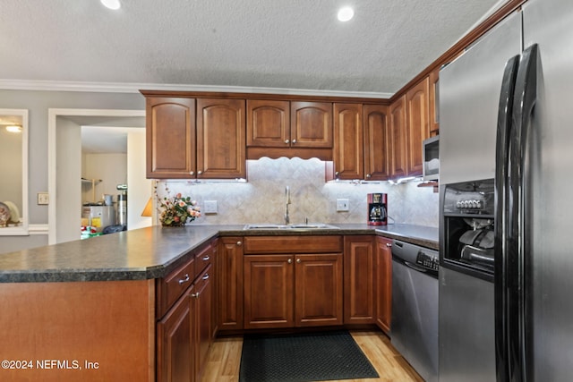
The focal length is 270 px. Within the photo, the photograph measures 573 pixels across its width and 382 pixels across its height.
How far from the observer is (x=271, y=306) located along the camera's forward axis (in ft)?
7.38

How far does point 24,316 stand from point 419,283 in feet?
6.02

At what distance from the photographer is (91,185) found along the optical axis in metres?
7.17

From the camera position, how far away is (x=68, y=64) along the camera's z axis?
7.84 feet

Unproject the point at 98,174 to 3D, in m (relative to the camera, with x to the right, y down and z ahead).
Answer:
(-5.05, -0.46, 7.26)

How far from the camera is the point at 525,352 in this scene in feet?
2.36

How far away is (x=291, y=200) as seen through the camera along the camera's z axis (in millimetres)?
2924

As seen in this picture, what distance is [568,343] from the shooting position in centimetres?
64

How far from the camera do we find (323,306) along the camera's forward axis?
90.2 inches

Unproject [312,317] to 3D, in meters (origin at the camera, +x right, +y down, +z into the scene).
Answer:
(0.22, 1.06, 2.28)

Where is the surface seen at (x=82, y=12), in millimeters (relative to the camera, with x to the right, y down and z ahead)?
(-1303, -1140, 1733)

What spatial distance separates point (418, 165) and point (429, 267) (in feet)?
2.97

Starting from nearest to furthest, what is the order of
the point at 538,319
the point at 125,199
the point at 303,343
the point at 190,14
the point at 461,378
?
1. the point at 538,319
2. the point at 461,378
3. the point at 190,14
4. the point at 303,343
5. the point at 125,199

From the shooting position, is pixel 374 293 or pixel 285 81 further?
pixel 285 81

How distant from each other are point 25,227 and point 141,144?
7.40ft

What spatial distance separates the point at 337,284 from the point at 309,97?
173 centimetres

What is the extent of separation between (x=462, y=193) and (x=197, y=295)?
1.34 m

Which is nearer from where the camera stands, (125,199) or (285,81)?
(285,81)

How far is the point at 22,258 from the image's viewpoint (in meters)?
1.02

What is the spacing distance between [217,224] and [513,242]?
2.48 metres

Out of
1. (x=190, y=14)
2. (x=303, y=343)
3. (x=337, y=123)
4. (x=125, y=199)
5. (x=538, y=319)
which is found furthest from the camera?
(x=125, y=199)

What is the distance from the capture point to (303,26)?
1.86 meters

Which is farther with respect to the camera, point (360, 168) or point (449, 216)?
point (360, 168)
